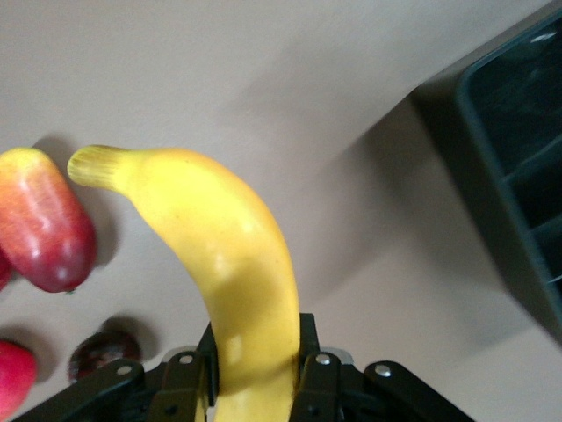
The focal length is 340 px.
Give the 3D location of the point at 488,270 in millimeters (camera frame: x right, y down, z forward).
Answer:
(192, 52, 316)

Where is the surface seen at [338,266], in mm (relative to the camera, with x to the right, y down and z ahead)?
(51, 48, 317)

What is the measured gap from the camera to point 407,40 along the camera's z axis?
0.259 m

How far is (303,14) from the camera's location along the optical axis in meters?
0.255

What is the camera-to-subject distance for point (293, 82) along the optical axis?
0.270 m

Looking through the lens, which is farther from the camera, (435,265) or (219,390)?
(435,265)

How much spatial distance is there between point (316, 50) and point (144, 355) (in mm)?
335

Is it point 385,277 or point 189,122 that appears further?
point 385,277

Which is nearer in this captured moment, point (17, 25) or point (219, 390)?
point (219, 390)

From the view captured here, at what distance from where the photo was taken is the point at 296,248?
313 millimetres

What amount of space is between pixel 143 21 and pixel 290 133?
0.461 ft

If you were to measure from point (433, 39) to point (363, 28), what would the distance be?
5.5 cm

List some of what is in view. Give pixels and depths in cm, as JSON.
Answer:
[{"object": "mango", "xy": [44, 220], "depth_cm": 25.8}]

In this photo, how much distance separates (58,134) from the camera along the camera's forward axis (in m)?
0.286

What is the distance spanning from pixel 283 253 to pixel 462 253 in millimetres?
248

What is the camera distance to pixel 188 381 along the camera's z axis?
0.341 feet

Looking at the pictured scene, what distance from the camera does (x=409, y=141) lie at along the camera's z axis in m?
0.282

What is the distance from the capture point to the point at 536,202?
29.4 cm
